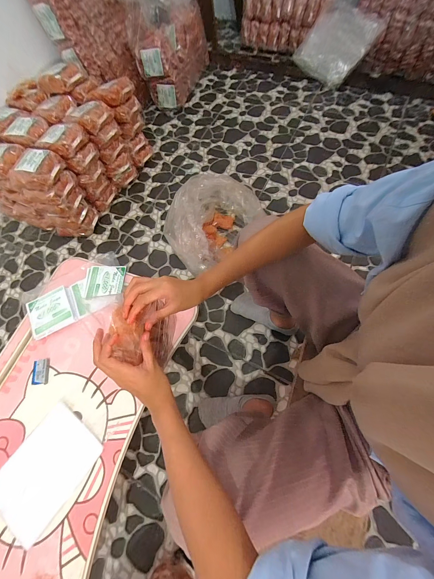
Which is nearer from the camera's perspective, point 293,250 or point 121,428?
point 293,250

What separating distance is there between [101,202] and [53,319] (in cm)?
58.7

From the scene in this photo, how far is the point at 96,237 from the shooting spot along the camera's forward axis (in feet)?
3.061

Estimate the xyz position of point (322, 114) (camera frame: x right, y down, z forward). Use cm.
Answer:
(43.0, -71.7, 97.8)

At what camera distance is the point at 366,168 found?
880 mm

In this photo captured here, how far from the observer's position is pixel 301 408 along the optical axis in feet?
1.452

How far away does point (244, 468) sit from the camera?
339 mm

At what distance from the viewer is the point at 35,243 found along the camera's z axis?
0.937 m

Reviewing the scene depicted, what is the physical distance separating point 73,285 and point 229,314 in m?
0.448

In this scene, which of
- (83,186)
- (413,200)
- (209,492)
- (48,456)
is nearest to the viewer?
(413,200)

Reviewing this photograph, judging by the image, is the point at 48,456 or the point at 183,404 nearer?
the point at 48,456

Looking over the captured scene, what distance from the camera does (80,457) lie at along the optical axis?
45.0 cm

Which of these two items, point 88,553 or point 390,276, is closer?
point 390,276

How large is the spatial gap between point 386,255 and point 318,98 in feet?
3.641

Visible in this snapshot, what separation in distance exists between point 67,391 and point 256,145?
1081 millimetres

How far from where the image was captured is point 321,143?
95.6 centimetres

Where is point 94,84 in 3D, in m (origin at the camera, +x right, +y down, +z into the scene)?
(-0.445, -0.743, 0.839)

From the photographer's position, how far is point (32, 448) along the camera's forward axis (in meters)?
0.462

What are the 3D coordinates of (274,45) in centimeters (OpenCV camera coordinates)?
(25.5, -109.4, 105.6)

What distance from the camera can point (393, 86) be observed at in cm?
92.5

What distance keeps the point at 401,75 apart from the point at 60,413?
152.5 cm

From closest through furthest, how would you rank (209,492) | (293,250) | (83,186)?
(209,492) → (293,250) → (83,186)

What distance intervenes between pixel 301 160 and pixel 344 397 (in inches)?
34.89
